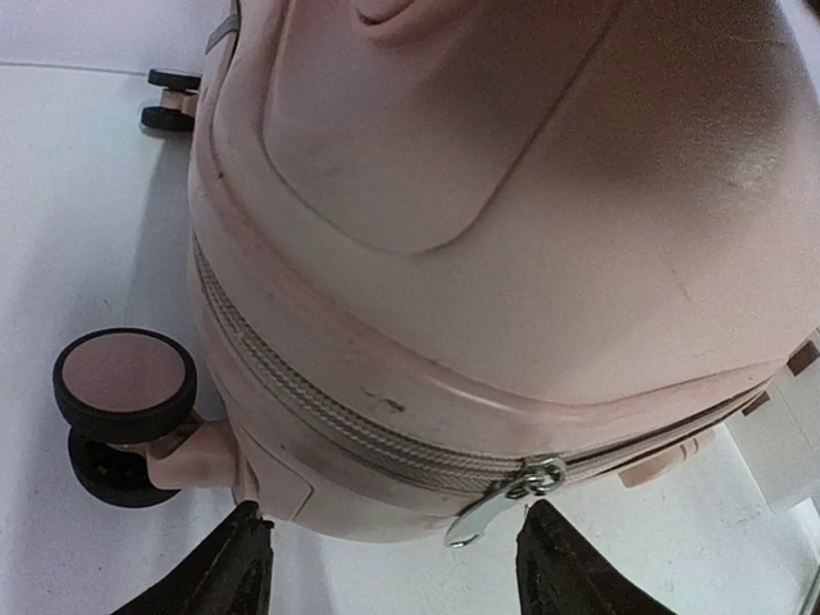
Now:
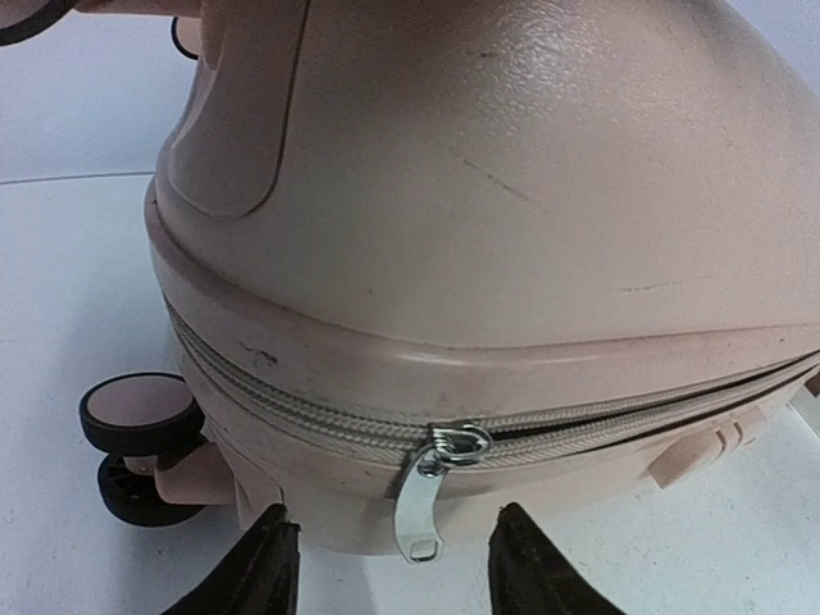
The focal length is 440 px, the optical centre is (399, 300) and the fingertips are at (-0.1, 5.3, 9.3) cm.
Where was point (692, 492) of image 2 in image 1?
[644, 489]
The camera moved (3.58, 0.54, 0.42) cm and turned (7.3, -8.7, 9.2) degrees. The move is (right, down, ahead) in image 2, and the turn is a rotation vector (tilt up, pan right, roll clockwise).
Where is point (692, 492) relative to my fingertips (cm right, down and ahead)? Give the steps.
In image 1: (644, 489)
Lens distortion: too large to triangulate
Estimated depth ~ 22.5 cm
Right of the camera ~ 19.3 cm
Down from the camera ~ 12.6 cm
From the fingertips = (right, down, depth) - fingertips = (19.3, 12.6, 22.5) - (-0.1, 5.3, 9.3) = (19.4, 7.3, 13.2) cm
Is that point where the fingertips would close? no
